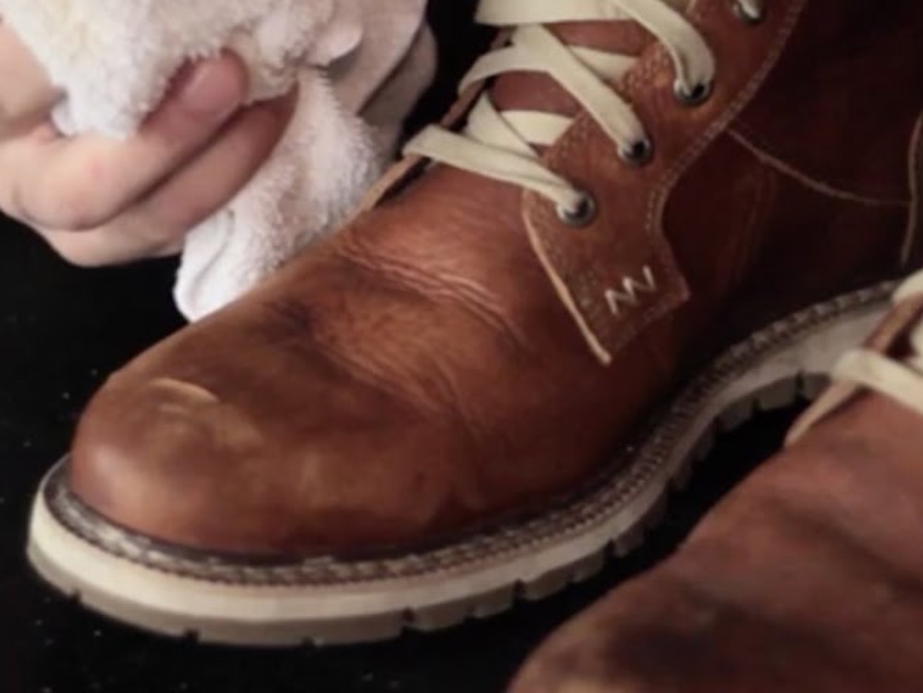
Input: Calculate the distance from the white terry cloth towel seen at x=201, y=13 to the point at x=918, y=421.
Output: Straight line: 23.6 centimeters.
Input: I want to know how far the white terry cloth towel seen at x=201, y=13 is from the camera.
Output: That's 95.3 centimeters.
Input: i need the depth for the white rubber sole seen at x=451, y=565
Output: The camera is 89.4 centimeters from the white rubber sole seen at x=451, y=565.
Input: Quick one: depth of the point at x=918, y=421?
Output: Maybe 85.0 centimeters.
